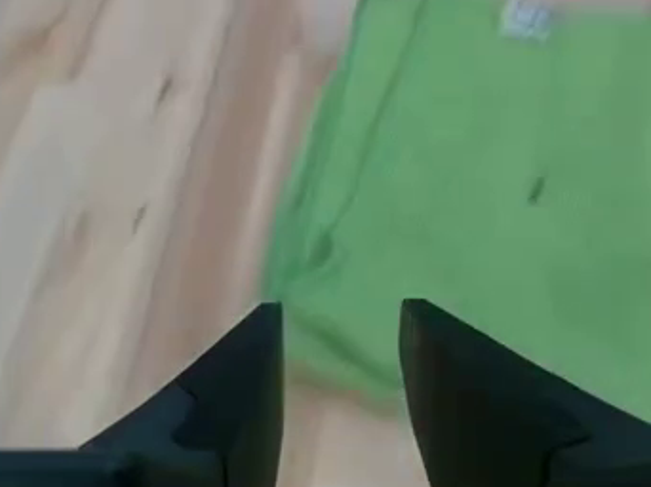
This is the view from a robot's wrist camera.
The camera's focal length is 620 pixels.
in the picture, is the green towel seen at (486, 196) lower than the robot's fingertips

no

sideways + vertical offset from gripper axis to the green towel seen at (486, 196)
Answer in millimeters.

78 millimeters to the right, 25 millimeters down

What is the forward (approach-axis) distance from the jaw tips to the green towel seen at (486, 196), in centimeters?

16 centimeters

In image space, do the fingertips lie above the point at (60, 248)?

no

